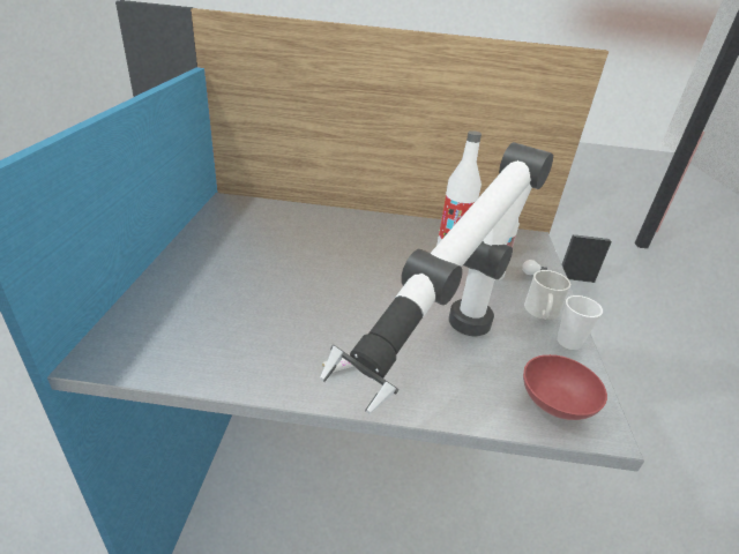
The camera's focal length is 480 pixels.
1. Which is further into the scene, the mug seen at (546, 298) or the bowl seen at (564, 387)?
the mug
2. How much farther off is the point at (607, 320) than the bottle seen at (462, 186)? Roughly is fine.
143 cm
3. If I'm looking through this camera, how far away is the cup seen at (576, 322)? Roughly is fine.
90 cm
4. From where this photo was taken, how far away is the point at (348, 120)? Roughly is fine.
126 cm
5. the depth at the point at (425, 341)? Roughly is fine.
93 cm
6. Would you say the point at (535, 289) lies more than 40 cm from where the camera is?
yep
